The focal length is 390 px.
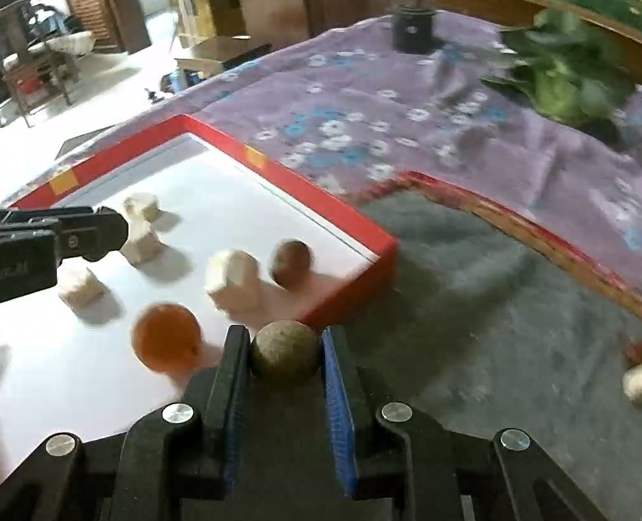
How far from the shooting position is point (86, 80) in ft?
8.87

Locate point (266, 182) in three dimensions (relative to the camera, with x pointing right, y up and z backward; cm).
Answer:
(-4.0, 5.7, -28.2)

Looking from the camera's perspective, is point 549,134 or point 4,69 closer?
point 549,134

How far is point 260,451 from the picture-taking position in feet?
0.53

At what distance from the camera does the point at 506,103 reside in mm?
362

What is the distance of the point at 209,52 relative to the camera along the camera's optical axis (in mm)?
1363

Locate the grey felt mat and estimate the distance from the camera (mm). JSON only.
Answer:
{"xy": [496, 316], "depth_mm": 201}

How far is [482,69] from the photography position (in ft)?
1.39

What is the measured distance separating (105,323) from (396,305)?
16.7 centimetres

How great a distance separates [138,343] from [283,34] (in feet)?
5.38

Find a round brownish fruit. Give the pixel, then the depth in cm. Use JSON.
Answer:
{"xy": [283, 351], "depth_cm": 11.0}

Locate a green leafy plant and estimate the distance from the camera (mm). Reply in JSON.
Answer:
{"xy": [566, 69], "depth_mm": 289}

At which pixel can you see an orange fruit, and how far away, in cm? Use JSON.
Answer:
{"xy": [167, 335], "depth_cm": 16.6}

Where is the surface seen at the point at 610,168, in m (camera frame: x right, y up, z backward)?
(0.269, 0.078, -0.279)

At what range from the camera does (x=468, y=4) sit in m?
1.02

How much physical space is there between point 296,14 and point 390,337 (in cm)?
153.8

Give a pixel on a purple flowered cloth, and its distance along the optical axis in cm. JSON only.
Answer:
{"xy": [401, 120], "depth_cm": 34.6}

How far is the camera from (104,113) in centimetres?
215.1

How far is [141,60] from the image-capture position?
9.161 ft

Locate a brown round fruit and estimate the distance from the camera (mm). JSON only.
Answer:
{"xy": [292, 262], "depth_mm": 206}

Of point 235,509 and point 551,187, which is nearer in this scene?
point 235,509

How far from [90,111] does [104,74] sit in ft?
2.73
